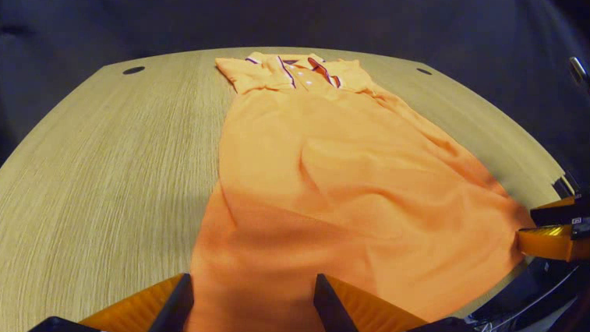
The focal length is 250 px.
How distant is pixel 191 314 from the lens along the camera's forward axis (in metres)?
0.12

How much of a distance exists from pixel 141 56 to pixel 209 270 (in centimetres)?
73.9

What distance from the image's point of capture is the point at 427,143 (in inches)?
11.94

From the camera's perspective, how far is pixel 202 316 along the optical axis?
12.5 cm

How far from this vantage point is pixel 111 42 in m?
0.50

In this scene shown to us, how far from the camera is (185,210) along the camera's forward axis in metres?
0.20

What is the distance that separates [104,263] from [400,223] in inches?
9.80

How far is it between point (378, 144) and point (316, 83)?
209 millimetres

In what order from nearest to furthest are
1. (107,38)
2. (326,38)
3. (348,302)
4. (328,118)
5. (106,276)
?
(348,302) → (106,276) → (328,118) → (107,38) → (326,38)

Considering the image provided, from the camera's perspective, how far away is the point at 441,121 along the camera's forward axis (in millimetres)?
388

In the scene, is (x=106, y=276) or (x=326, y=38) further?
(x=326, y=38)

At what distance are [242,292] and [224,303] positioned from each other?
15 mm

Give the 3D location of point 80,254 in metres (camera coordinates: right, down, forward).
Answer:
(-0.175, 0.082, 0.137)

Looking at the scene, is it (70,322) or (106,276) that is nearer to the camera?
(70,322)

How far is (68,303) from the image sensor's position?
3.94 inches

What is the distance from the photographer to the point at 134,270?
0.14m

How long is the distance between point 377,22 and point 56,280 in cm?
95.9

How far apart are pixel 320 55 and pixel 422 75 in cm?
31.3

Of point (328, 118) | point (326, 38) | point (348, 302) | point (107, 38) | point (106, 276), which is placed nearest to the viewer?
point (348, 302)

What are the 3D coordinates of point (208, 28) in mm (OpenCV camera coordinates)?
(-225, -456, 585)

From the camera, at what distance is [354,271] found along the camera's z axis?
16.2cm

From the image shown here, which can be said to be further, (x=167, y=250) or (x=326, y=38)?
(x=326, y=38)

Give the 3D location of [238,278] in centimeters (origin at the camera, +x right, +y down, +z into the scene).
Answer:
(-3.6, 8.7, 15.0)
